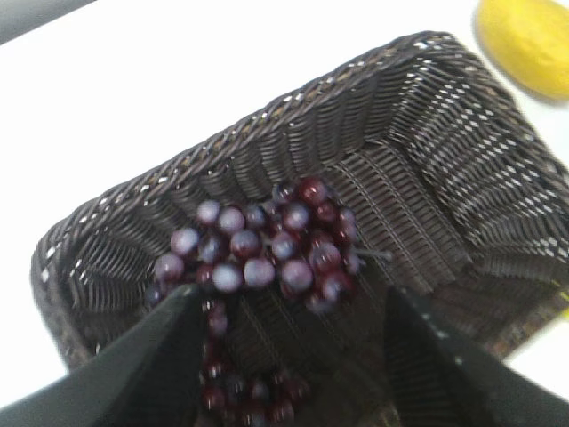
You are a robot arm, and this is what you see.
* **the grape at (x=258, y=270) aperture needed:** 19 mm
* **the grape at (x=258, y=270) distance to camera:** 266 mm
